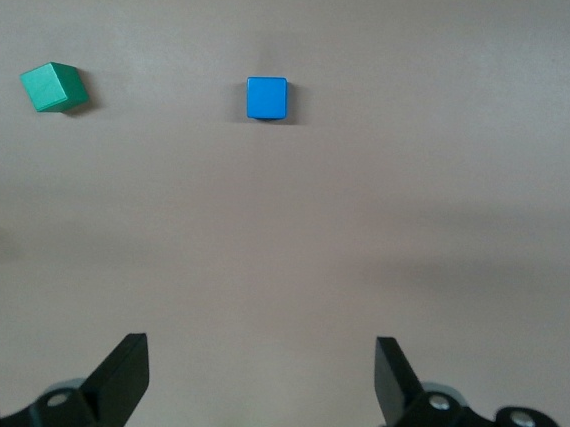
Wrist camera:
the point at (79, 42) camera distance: 52.7 centimetres
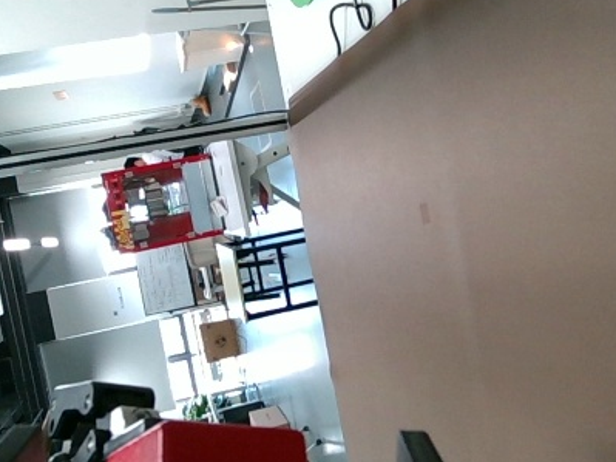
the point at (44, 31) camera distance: 304.5 centimetres
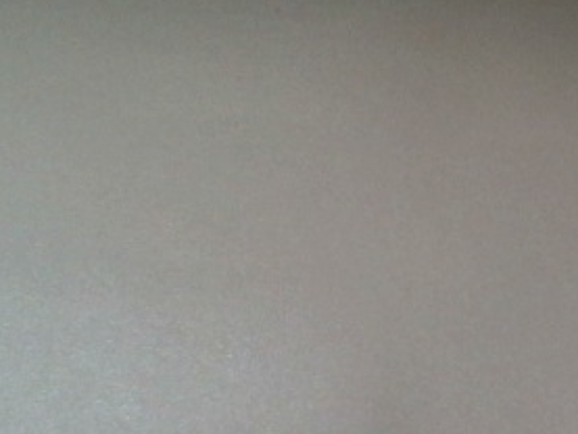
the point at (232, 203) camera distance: 28.4 centimetres
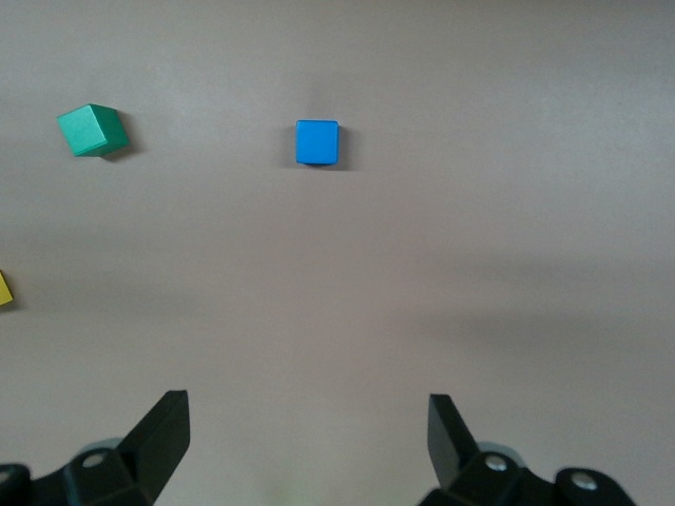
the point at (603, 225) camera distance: 53.6 centimetres
